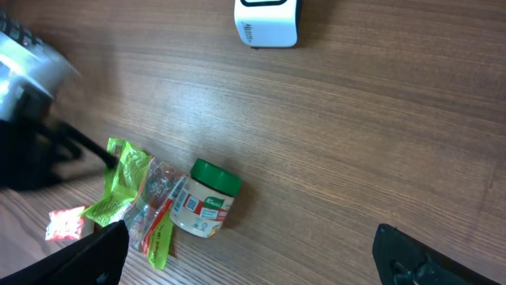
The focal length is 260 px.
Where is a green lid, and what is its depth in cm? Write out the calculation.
Location: (208, 173)
Endpoints: (192, 166), (238, 189)
Size in the image = √((238 - 192)² + (189 - 166)²) = 51 px
True size ≈ 6.2 cm
Distance = focal length × true size / size in the image = 260 × 6.2 / 51 = 31.6 cm
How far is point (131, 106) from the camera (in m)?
0.46
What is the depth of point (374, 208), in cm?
30.0
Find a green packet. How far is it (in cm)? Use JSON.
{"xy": [129, 193], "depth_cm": 38.8}
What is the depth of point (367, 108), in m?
0.33
